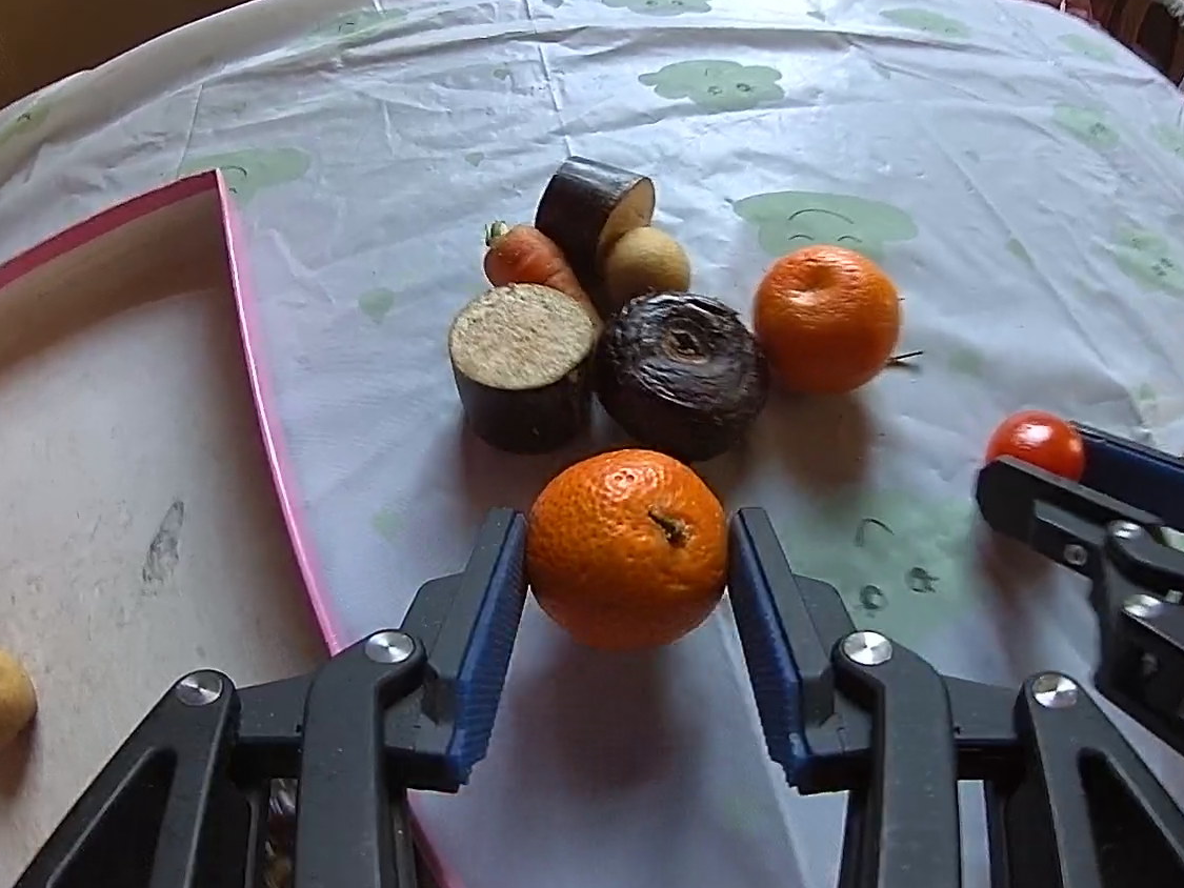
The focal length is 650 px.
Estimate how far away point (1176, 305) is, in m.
0.214
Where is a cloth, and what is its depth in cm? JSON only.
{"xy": [1009, 208], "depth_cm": 23.9}
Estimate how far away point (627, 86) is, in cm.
26.5
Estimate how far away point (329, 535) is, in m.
0.141
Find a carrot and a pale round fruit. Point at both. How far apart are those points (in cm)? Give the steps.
Carrot: pixel (530, 258), depth ≈ 17.7 cm
Pale round fruit: pixel (646, 266), depth ≈ 17.6 cm
Offset in the image plane ≈ 3.2 cm
Depth offset = 17.7 − 17.6 = 0.1 cm
Distance = √(offset in the image plane² + depth offset²) = √(3.2² + 0.1²) = 3.2 cm
